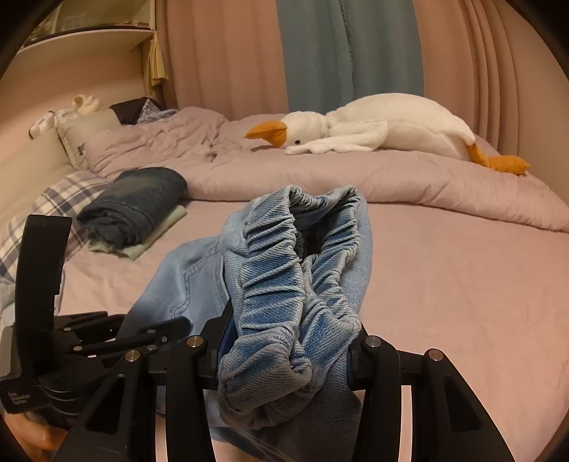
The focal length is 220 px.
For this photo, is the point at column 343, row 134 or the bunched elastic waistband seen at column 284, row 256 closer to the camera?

the bunched elastic waistband seen at column 284, row 256

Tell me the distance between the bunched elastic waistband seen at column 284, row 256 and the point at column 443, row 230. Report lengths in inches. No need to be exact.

about 14 inches

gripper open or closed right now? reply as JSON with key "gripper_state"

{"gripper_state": "closed"}

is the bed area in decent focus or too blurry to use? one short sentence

The bed area is in decent focus.

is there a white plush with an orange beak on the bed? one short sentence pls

Yes, a white plush with an orange beak is lying on the bed.

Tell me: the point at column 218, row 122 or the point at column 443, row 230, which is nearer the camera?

the point at column 443, row 230

